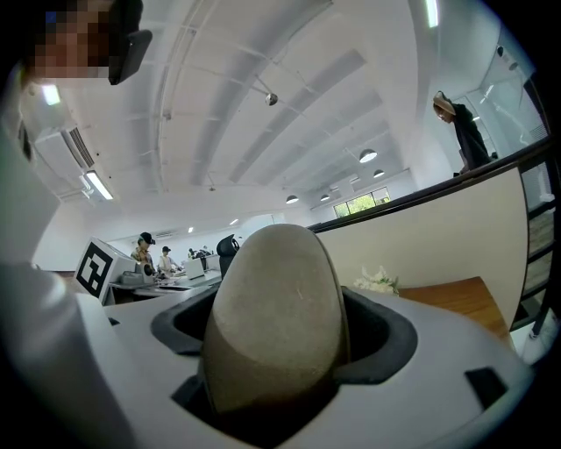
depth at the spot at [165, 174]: 114.0 inches
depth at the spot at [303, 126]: 121.9 inches
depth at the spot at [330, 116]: 109.8 inches
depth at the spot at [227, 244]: 42.0 inches
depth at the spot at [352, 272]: 18.5 inches
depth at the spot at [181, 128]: 78.0 inches
